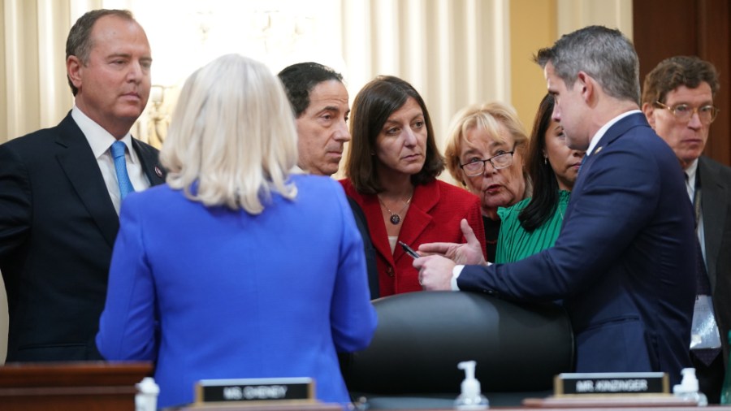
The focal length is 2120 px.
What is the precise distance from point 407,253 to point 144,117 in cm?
282

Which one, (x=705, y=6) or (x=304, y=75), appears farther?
(x=705, y=6)

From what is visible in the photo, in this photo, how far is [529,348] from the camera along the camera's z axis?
15.2 ft

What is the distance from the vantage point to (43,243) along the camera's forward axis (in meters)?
5.83

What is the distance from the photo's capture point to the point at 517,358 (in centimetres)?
460

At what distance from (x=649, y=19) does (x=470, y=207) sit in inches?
160

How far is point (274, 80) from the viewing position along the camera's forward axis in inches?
170

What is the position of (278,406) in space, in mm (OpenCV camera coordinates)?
(-136, 315, 3325)

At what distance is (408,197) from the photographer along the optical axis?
23.0ft

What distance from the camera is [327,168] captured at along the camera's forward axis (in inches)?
268

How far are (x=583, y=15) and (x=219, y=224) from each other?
615 centimetres

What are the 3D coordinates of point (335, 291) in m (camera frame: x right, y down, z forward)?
(-0.06, 0.18, 4.38)

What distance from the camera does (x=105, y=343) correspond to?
4.20 m

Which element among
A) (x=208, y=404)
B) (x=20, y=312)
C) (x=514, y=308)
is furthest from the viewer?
(x=20, y=312)

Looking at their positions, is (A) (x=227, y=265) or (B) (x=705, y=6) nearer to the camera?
(A) (x=227, y=265)

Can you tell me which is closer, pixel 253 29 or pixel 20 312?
pixel 20 312

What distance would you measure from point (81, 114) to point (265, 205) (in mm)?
2308

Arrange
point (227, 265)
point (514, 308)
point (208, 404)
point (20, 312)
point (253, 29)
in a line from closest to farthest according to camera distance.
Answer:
point (208, 404) < point (227, 265) < point (514, 308) < point (20, 312) < point (253, 29)

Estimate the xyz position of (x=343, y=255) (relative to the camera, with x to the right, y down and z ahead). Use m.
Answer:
(-0.04, 0.10, 4.32)

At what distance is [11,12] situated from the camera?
9.45 metres

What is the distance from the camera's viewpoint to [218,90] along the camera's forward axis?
13.8 feet

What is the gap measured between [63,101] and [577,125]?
4.40 metres

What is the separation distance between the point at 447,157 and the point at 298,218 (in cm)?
393
